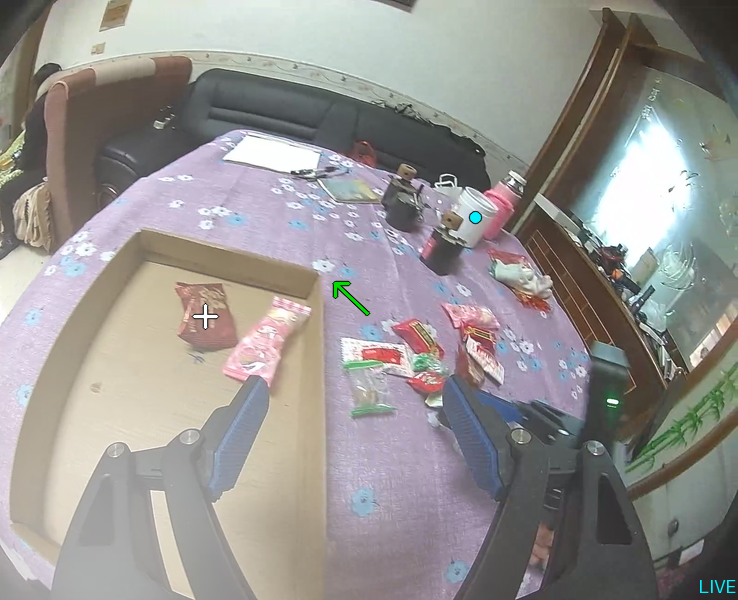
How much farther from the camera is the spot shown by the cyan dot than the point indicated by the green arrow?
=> Around 17.5 centimeters deeper.
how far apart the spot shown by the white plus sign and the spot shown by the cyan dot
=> Roughly 49.8 centimeters in a straight line.
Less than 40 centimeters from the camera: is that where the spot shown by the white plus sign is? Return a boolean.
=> true
